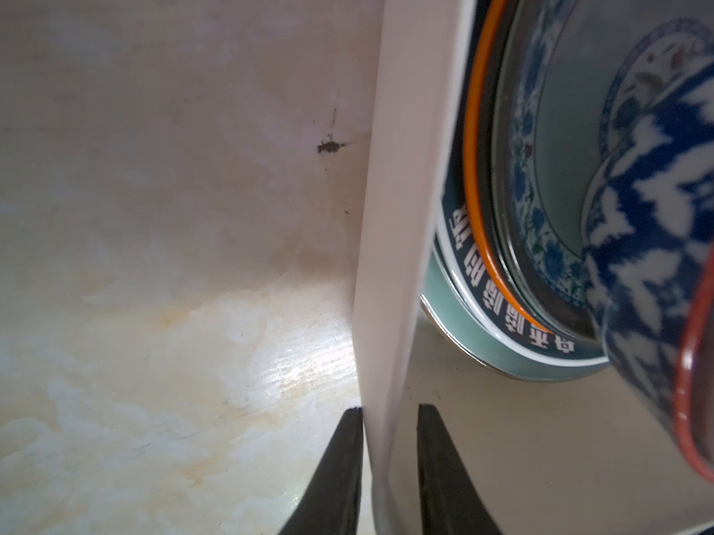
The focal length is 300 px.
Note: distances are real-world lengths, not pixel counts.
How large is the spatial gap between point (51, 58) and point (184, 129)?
0.036 metres

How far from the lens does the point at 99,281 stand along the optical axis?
11.6 centimetres

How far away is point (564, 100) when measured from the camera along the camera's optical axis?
90mm

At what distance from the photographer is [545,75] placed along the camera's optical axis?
0.284ft

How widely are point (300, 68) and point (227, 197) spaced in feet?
0.165

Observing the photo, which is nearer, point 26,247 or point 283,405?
point 26,247

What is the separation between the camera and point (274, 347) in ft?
0.447

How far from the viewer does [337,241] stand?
128 mm

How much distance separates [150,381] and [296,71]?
0.125 metres

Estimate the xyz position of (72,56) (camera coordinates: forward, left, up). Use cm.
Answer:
(9.7, 8.4, 5.9)

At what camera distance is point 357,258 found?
0.432 feet

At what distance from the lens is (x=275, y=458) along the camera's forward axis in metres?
0.154

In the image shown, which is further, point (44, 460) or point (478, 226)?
point (44, 460)

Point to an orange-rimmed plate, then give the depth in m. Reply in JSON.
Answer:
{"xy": [472, 183], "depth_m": 0.095}

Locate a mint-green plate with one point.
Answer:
(461,333)

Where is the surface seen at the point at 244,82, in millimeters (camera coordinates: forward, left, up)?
(106, 38, 59)

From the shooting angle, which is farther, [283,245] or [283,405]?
[283,405]

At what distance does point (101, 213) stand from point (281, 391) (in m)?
0.093

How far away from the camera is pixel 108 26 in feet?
0.314
